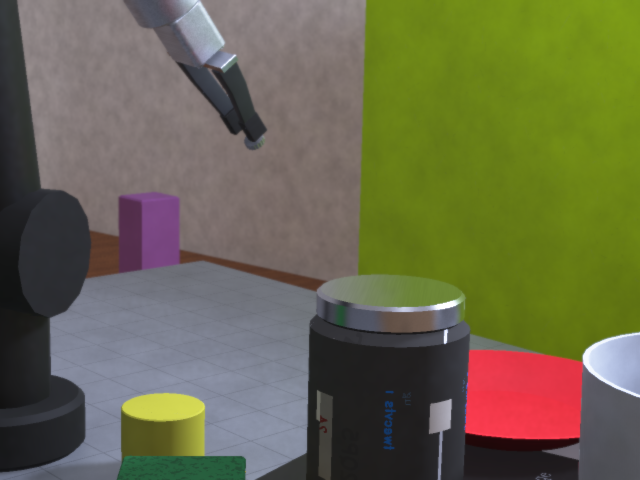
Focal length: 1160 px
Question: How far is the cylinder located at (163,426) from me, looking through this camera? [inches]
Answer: 27.4 inches

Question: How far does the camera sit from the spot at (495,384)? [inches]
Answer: 35.4 inches

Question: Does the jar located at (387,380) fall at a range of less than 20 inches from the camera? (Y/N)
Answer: N

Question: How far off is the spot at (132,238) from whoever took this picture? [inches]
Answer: 107.4 inches

